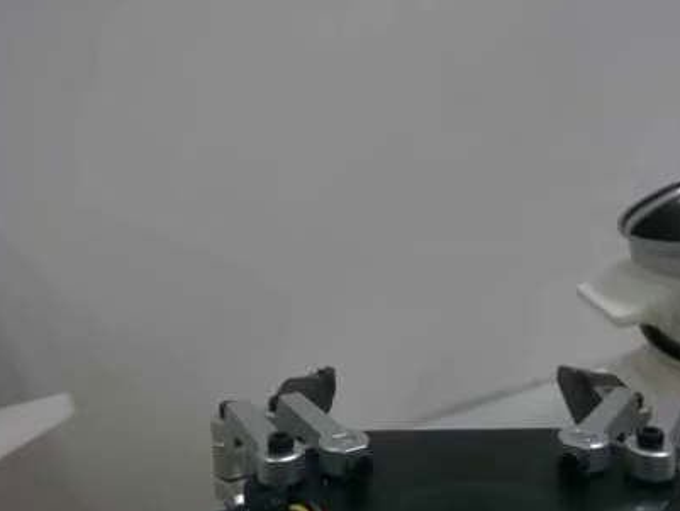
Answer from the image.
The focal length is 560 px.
The actual distance between pixel (x=658, y=167) and pixel (x=392, y=262) is close to 0.330 m.
The actual distance between pixel (x=41, y=481) and pixel (x=601, y=22) is close to 0.896 m.
The actual distance between pixel (x=618, y=350) and pixel (x=66, y=457) is close to 0.716 m.
In this photo, of pixel (x=41, y=481) and pixel (x=531, y=314), the more distant one is pixel (x=41, y=481).
